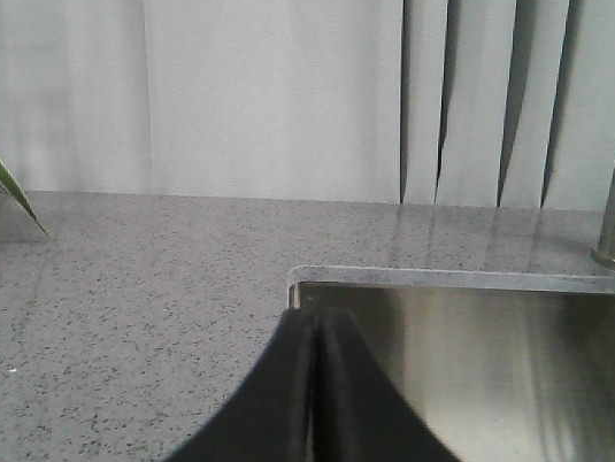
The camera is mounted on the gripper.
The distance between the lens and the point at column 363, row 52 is 56.9 cm.
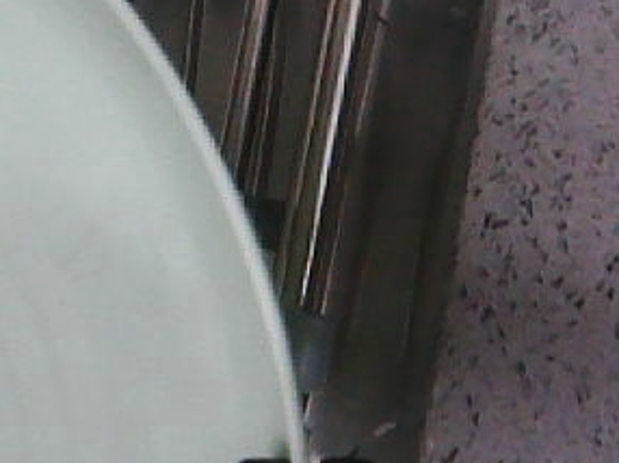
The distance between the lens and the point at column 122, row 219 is 15.5 cm.
